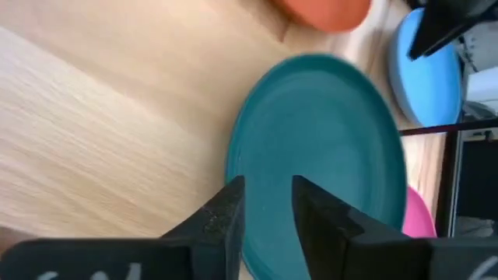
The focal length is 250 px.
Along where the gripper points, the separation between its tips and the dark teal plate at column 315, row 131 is 5 in.
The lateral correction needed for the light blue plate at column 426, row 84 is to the right.
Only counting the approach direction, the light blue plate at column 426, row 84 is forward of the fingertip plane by 13 in.
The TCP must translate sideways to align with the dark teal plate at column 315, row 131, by 2 in to the right.
